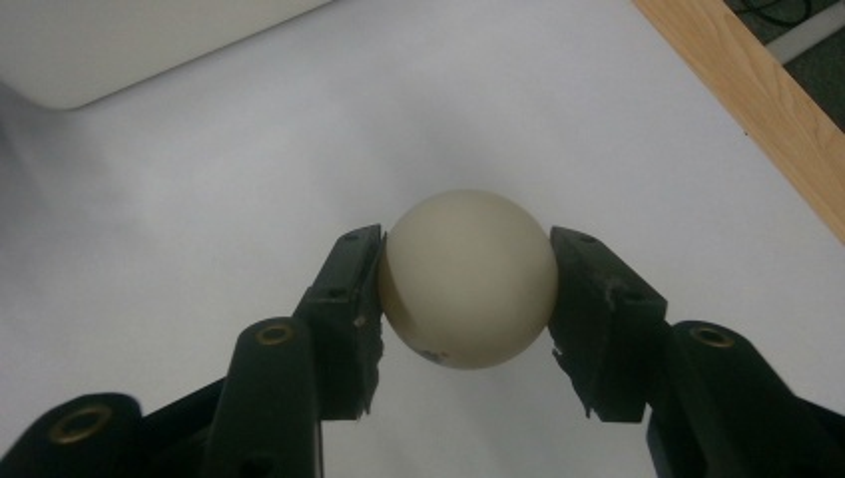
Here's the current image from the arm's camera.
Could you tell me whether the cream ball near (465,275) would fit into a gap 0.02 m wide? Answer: No
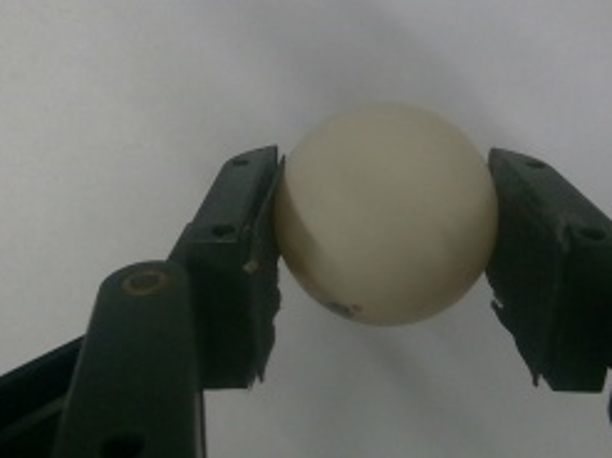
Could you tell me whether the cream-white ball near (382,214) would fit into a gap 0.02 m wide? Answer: No
